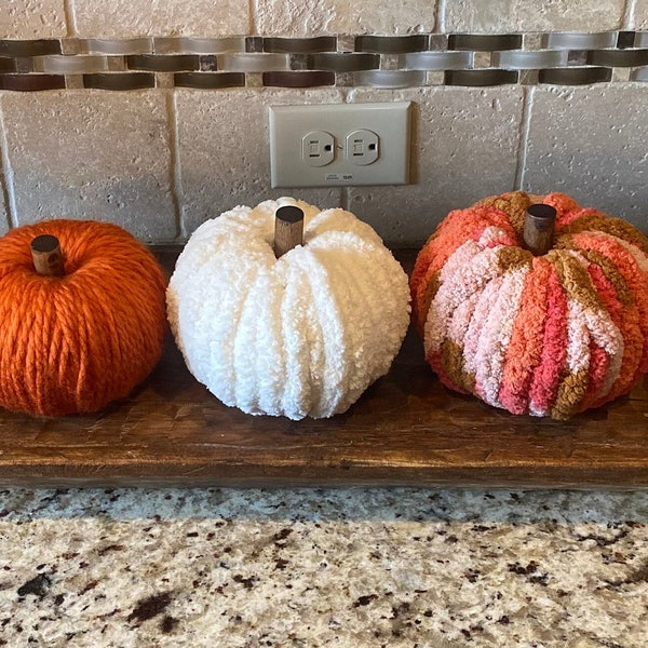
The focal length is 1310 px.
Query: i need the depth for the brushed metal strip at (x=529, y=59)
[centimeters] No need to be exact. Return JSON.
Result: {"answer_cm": 106}
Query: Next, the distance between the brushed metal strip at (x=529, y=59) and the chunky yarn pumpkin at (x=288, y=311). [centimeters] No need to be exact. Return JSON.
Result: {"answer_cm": 32}
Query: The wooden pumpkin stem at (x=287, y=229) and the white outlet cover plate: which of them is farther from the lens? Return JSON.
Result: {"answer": "white outlet cover plate"}
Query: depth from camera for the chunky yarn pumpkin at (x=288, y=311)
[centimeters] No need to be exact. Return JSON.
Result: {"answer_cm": 90}
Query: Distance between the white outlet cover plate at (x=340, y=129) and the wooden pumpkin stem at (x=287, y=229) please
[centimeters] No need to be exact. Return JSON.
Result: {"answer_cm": 18}
